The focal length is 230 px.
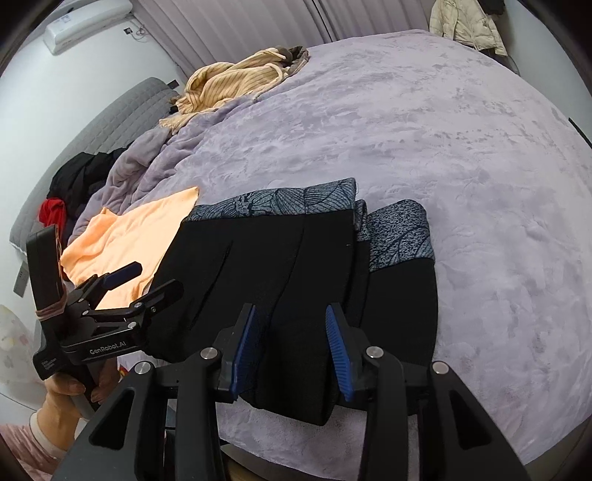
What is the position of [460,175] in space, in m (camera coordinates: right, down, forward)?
(0.194, -0.090, 0.196)

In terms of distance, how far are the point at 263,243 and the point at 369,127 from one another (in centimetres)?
26.5

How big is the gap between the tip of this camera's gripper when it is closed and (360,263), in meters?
0.070

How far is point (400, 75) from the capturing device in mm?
374

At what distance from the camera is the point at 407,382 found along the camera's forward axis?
0.209 feet

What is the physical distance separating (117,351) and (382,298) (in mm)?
194

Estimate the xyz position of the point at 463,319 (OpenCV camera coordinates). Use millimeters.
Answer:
(135, 51, 135)

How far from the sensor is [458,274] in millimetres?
154

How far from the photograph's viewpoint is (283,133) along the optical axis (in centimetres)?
41.9

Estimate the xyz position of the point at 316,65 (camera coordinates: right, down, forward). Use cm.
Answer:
(10.7, -77.4, 69.5)

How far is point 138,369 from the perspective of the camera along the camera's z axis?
0.205ft

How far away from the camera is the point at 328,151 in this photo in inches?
12.42

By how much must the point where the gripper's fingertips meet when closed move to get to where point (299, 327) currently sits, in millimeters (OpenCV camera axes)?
(5, 12, 17)

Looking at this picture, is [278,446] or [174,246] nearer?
[278,446]

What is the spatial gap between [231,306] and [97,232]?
28.88 inches

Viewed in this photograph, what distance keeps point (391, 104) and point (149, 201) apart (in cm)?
67.0

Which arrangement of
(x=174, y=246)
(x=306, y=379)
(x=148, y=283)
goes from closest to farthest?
1. (x=306, y=379)
2. (x=174, y=246)
3. (x=148, y=283)

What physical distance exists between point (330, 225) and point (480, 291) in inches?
5.56

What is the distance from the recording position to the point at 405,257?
0.153 metres

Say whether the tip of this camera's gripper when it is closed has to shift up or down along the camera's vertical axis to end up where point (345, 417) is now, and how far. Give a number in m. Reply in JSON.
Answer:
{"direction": "down", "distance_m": 0.093}

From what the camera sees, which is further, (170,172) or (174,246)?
(170,172)

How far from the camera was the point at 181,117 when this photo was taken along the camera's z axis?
730 mm

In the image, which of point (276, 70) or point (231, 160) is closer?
point (231, 160)

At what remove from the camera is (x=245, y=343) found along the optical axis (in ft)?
0.293

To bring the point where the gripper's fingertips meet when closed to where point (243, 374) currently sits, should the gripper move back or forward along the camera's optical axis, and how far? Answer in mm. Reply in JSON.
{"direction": "back", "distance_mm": 52}

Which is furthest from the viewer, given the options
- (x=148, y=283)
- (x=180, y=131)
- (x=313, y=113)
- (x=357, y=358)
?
(x=180, y=131)

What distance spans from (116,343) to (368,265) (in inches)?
7.73
